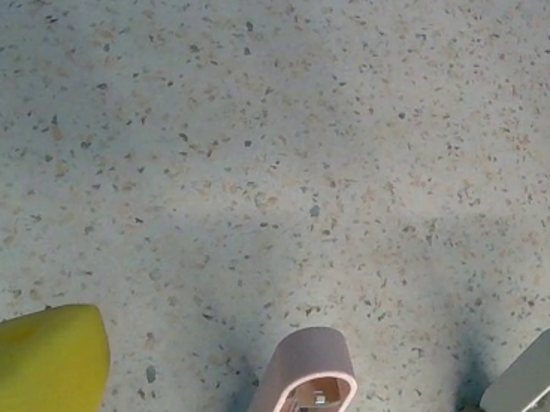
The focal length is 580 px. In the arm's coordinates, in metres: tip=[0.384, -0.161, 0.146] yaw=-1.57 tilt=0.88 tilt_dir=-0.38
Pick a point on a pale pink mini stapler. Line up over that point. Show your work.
Pale pink mini stapler: at (299, 396)
Where the gripper would land: (189, 328)
Gap right in the image ≈ 0.022 m
Gap up in the image ≈ -0.018 m
Image right, in the arm's axes = (cos(yaw), sin(yaw)) = (cos(-1.57), sin(-1.57)) = (0.001, -1.000)
Image up, in the arm's axes = (-sin(yaw), cos(yaw)) = (1.000, 0.001)
Move = gap right × image right + gap up × image up = 0.022 × (0.001, -1.000) + (-0.018) × (1.000, 0.001) = (-0.018, -0.022) m
New position = tip + move = (0.384, -0.161) + (-0.018, -0.022) = (0.366, -0.183) m
Distance to move = √((-0.018)² + (-0.022)²) = 0.028 m
Already lined up (within 0.02 m)? 0.028 ≥ 0.02, so no
